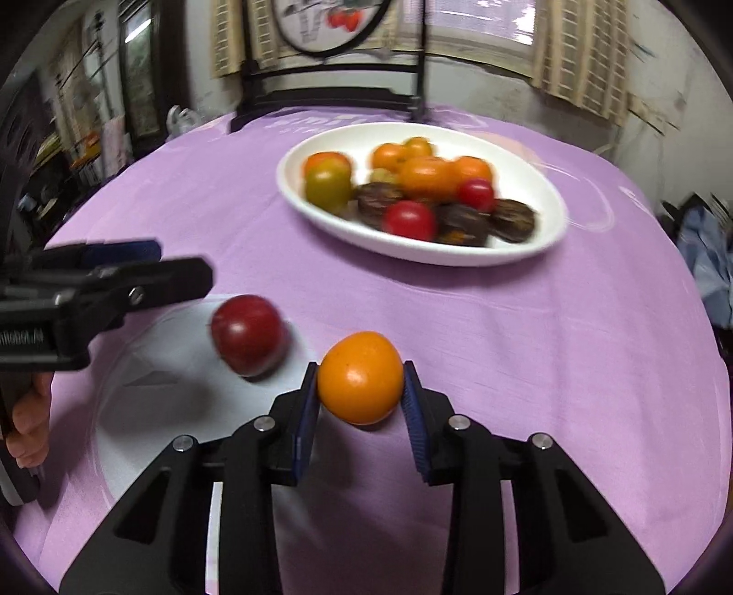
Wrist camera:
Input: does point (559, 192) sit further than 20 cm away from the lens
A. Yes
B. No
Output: A. Yes
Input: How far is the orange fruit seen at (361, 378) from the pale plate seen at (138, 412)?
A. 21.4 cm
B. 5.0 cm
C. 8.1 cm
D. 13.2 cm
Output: D. 13.2 cm
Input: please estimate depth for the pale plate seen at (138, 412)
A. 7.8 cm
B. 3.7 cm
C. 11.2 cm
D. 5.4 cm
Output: C. 11.2 cm
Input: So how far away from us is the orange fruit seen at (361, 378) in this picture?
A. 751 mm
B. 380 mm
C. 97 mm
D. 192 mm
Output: C. 97 mm
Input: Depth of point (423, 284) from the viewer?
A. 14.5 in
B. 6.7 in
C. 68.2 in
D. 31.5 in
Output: B. 6.7 in
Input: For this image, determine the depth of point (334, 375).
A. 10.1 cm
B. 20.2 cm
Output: A. 10.1 cm
